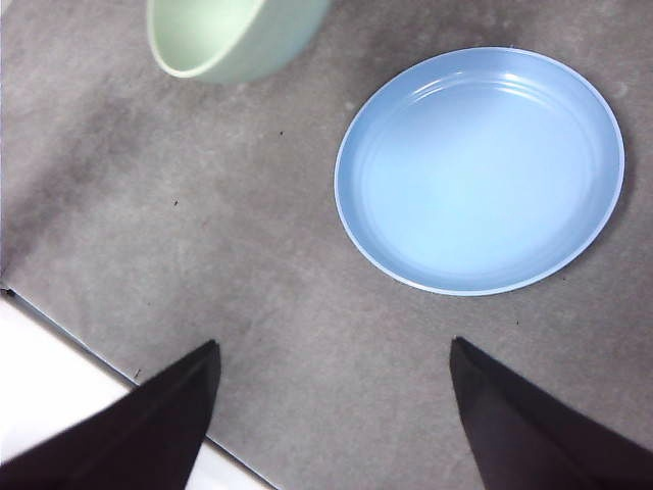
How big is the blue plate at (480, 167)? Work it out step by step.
True span: about 19.8 cm
Edge pixels: (336, 171), (622, 171)
Apparent span = 622 - 336 = 286 px
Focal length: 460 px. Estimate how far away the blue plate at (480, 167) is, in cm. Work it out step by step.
Depth = focal length * true span / apparent span = 460 * 19.8 / 286 = 31.8 cm
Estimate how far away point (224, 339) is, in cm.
37.7
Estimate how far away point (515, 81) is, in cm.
36.1
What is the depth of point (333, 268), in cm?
36.9
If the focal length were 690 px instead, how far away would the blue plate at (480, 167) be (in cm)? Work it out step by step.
Depth = focal length * true span / apparent span = 690 * 19.8 / 286 = 47.8 cm
